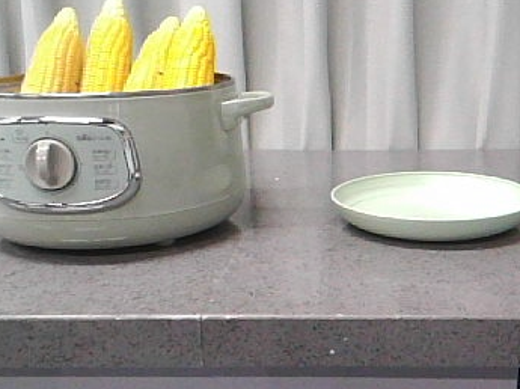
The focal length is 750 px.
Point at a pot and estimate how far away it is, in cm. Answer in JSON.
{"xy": [139, 168], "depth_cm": 60.4}
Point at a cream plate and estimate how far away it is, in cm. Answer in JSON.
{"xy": [404, 205], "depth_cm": 77.4}
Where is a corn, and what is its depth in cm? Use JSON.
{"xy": [53, 71], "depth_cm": 71.6}
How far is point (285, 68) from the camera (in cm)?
110.1
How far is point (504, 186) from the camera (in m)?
0.766
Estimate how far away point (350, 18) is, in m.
1.075
